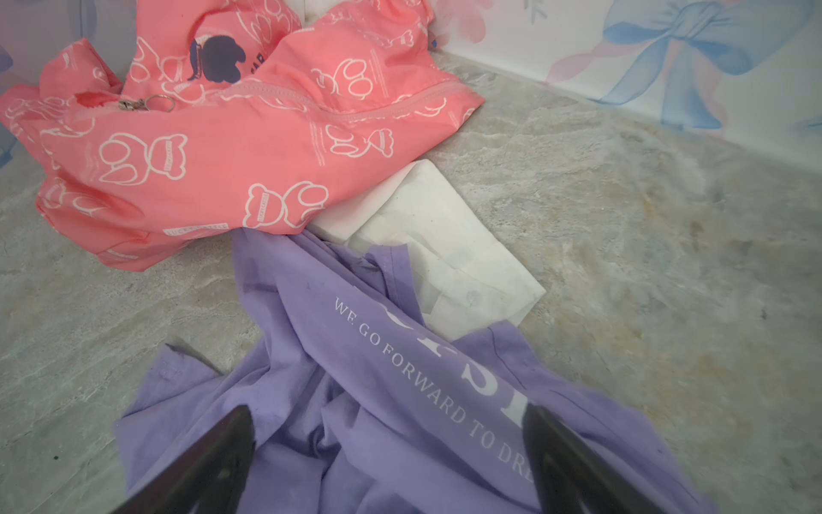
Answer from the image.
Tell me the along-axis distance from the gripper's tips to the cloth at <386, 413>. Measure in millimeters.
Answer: Still 65 millimetres.
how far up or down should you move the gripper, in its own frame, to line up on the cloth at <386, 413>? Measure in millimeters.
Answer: Go 86 millimetres down.
